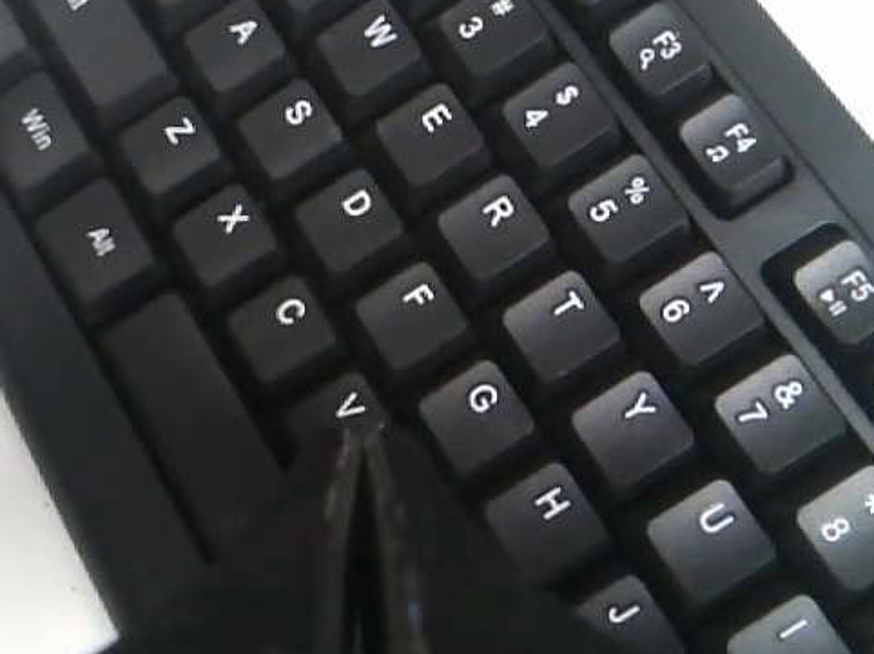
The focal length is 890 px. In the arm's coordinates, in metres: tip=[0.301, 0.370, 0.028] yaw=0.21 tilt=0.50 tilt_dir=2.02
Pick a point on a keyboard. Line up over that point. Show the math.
Keyboard: pixel (495, 216)
Where the gripper would land: (372, 521)
Offset right in the image ≈ 0.020 m
Offset up in the image ≈ 0.049 m
Image right, in the arm's axes = (cos(yaw), sin(yaw)) = (cos(0.21), sin(0.21)) = (0.978, 0.208)
Image up, in the arm's axes = (-sin(yaw), cos(yaw)) = (-0.208, 0.978)
Move = offset right × image right + offset up × image up = 0.020 × (0.978, 0.208) + 0.049 × (-0.208, 0.978) = (0.009, 0.052) m
Goal = tip + move = (0.301, 0.370) + (0.009, 0.052) = (0.310, 0.422) m
Length of the move = √(0.009² + 0.052²) = 0.053 m
Lined up before moving (within 0.02 m)? 0.053 ≥ 0.02, so no
